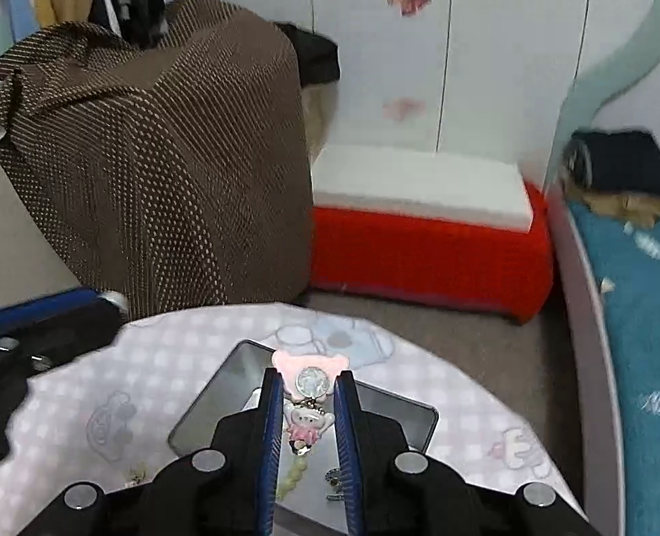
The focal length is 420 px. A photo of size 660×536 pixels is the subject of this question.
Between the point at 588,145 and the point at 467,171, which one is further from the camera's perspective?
the point at 467,171

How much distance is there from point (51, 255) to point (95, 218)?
0.245 meters

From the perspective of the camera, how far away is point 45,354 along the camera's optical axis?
10.4 centimetres

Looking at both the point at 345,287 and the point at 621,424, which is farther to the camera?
the point at 345,287

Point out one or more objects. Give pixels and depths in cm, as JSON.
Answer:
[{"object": "pink bear charm", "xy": [306, 366], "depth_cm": 13.4}]

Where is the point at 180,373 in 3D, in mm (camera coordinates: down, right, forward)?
(92, -130, 341)

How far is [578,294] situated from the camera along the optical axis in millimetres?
873

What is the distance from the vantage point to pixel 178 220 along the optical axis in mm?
648

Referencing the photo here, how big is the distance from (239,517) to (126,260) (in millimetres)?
808

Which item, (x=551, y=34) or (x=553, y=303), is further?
(x=553, y=303)

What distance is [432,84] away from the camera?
114.1 cm

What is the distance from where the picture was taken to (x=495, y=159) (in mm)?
1240

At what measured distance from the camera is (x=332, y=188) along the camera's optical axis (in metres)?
1.128

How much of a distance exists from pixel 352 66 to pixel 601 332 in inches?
38.69

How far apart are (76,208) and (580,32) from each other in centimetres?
135.9

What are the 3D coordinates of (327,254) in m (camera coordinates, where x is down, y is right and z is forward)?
(-0.038, -0.006, 1.199)

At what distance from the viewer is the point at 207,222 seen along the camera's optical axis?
0.681 meters

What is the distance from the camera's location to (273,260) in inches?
37.89
